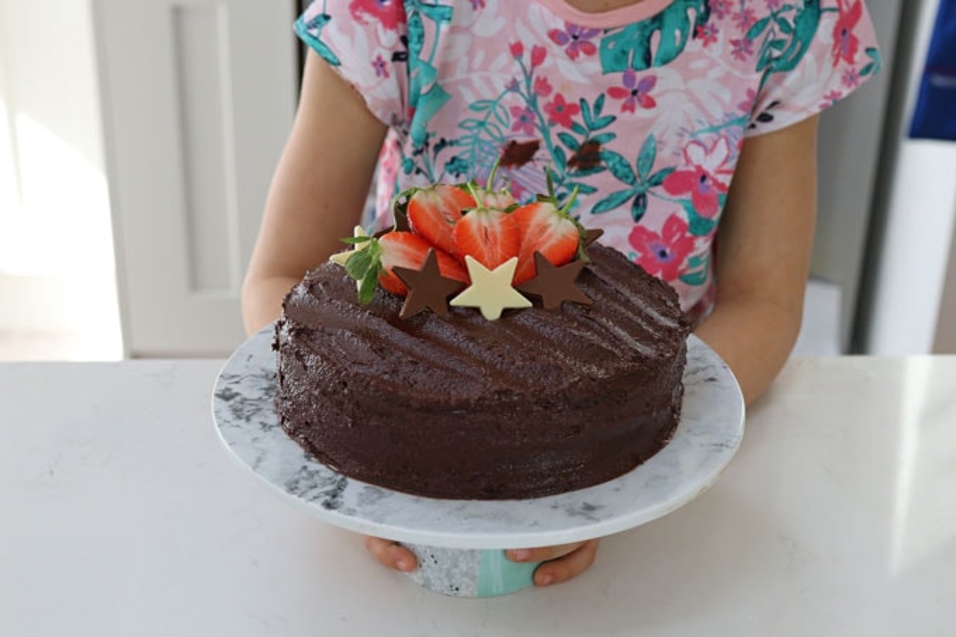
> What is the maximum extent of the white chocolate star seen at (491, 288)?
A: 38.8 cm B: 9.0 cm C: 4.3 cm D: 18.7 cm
C
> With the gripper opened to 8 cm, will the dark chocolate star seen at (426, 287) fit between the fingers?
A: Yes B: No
A
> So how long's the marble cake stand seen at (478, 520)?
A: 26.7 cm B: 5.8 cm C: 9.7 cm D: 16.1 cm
A
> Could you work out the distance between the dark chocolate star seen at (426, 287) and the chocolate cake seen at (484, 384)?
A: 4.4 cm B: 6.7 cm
B
